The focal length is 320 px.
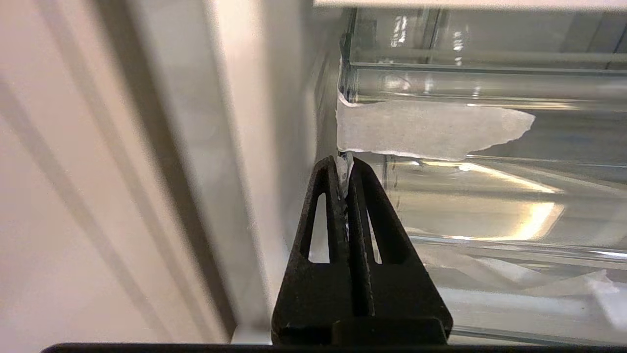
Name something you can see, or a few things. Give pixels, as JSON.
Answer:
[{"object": "white tape scrap", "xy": [430, 128]}]

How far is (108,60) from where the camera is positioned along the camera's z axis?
0.171m
